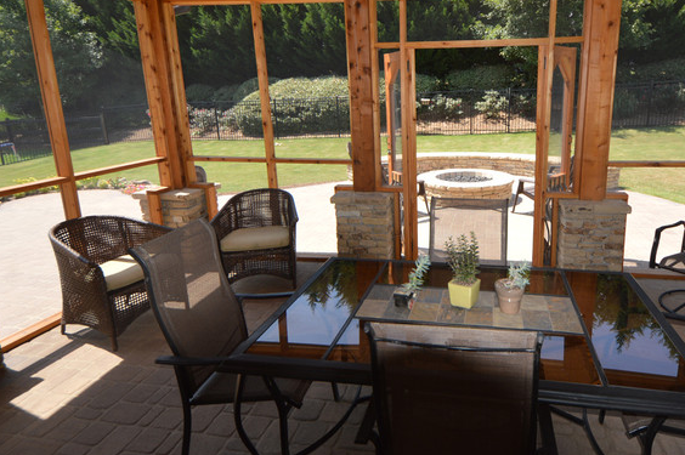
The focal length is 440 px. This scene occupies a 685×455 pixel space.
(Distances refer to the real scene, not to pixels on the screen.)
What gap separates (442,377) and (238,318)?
1.52 metres

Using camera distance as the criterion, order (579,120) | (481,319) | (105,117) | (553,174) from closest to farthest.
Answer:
(481,319) < (579,120) < (553,174) < (105,117)

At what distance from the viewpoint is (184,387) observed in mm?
2290

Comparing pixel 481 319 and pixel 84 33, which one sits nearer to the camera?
pixel 481 319

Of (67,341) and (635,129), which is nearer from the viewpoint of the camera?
(67,341)

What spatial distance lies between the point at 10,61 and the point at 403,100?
1612 cm

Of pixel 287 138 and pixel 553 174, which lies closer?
pixel 553 174

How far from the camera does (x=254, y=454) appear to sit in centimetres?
211

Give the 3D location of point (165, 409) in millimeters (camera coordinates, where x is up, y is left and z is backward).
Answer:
(-1057, 974, -3033)

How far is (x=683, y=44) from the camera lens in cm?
1139

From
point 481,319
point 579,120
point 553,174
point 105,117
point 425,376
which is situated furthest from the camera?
point 105,117

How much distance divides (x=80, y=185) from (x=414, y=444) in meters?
13.6

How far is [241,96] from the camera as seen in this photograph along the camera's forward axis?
15761mm

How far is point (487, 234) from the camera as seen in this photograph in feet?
10.1

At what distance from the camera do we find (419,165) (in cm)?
849

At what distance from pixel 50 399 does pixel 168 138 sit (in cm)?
298

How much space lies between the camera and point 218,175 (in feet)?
43.7

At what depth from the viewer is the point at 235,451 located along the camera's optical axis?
262 centimetres

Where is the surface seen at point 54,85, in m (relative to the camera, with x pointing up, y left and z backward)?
(1.22, 2.29, -4.15)

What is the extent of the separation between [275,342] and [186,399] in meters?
0.51

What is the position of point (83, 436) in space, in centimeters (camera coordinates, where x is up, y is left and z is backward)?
(-112, 134, -291)

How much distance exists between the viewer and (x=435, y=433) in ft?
4.87

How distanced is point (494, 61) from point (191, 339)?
1353 cm
